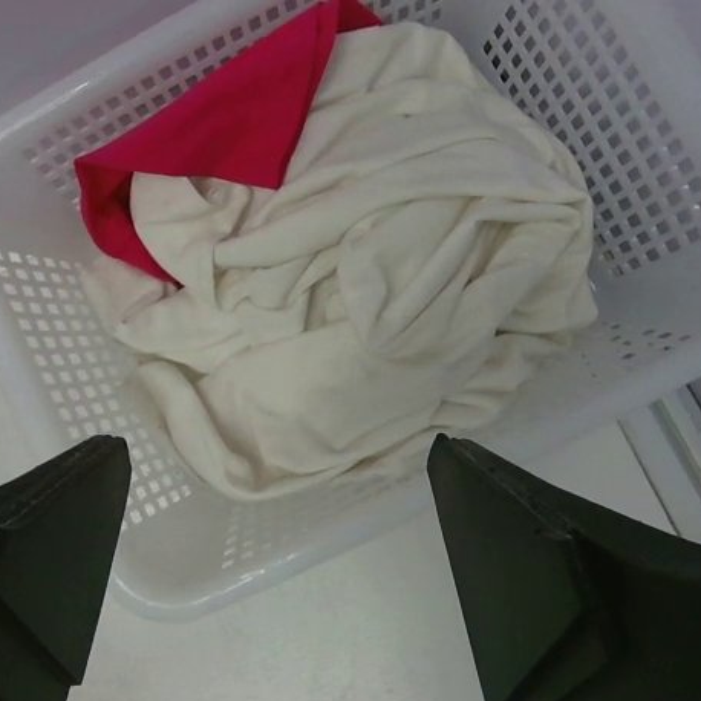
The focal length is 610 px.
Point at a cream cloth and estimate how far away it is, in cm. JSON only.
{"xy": [366, 306], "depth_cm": 28.2}
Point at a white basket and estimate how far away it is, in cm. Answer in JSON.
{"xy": [608, 72], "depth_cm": 29.6}
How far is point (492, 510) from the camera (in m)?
0.108
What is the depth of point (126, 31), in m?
0.293
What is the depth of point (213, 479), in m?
0.337
